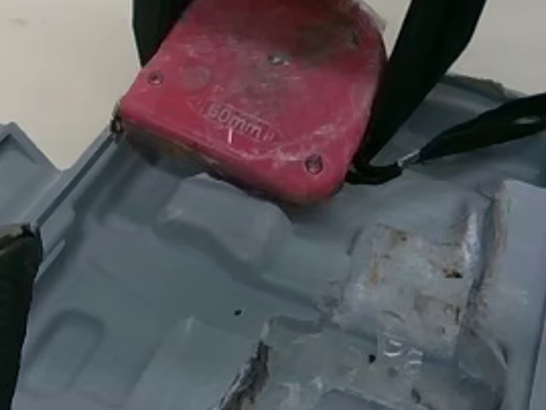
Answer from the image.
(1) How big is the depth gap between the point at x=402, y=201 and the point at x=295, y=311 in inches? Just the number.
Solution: 1.1
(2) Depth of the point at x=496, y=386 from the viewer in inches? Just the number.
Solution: 6.7
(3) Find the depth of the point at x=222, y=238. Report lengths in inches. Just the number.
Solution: 7.5
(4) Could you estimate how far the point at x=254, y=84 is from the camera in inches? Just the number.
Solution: 7.9
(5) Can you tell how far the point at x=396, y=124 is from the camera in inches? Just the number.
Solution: 8.1
